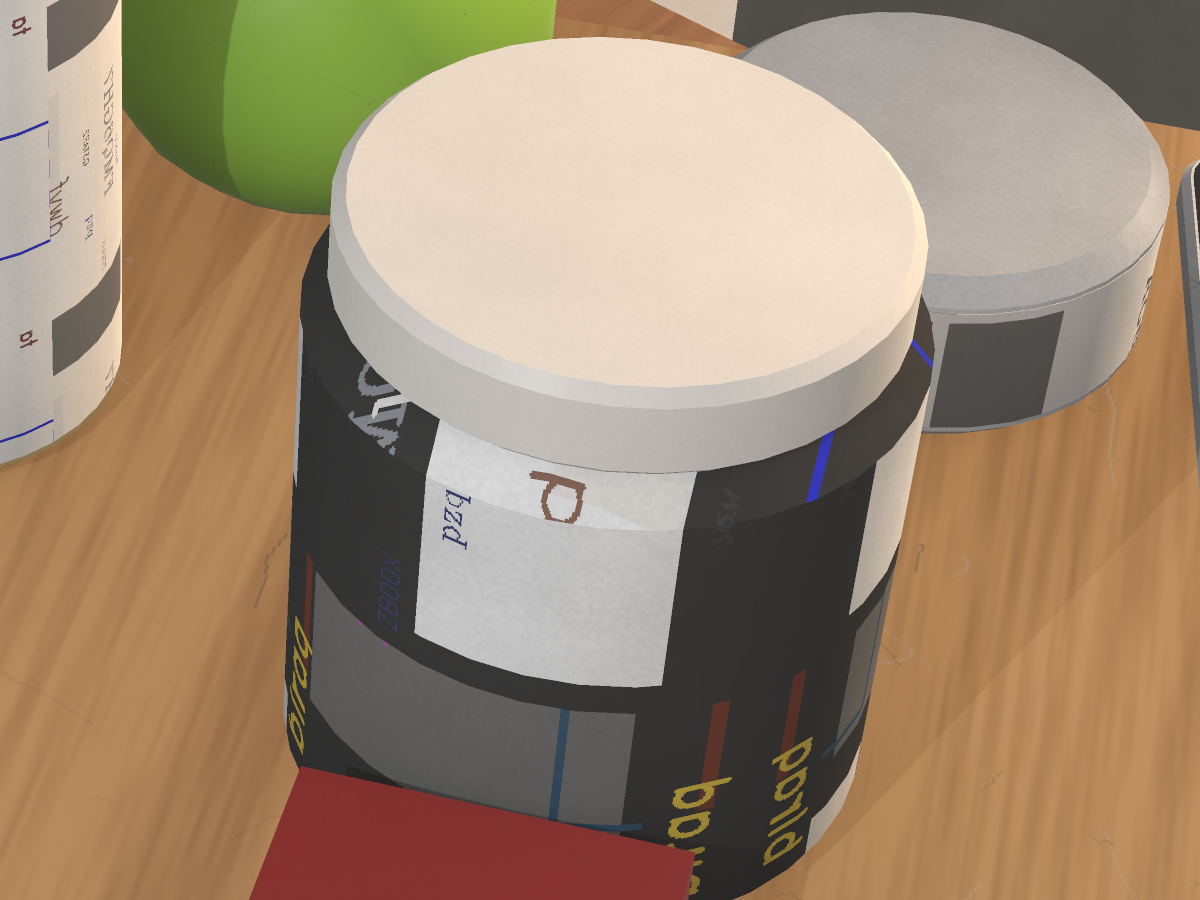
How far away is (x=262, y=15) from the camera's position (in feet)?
1.980

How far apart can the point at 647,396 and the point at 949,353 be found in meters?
0.152

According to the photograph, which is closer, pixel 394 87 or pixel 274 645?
pixel 274 645

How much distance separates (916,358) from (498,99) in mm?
69

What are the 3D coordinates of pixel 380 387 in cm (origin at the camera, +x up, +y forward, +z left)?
(0.8, 48.4, 2.9)

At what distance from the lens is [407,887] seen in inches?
19.49

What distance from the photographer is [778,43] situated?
648mm

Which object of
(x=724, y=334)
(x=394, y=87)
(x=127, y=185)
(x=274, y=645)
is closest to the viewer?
(x=724, y=334)

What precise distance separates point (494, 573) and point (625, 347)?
3.7cm

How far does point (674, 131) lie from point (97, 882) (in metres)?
0.139

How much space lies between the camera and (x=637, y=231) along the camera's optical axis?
48.9 centimetres

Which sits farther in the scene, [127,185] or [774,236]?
[127,185]

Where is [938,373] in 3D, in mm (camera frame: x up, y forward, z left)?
(13, 610, -57)

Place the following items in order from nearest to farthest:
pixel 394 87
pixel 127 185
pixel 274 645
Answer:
pixel 274 645
pixel 394 87
pixel 127 185

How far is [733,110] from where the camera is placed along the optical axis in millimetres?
512

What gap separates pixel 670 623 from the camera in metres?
0.486

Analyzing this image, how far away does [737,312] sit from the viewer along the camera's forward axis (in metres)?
0.478

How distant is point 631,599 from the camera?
482 mm

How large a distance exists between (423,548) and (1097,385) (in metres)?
0.183

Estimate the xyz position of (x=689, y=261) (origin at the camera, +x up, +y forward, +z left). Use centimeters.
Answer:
(2.5, 48.5, -1.2)

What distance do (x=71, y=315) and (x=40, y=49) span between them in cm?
5.5

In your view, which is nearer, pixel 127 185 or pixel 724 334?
pixel 724 334

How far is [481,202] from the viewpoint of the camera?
491 mm
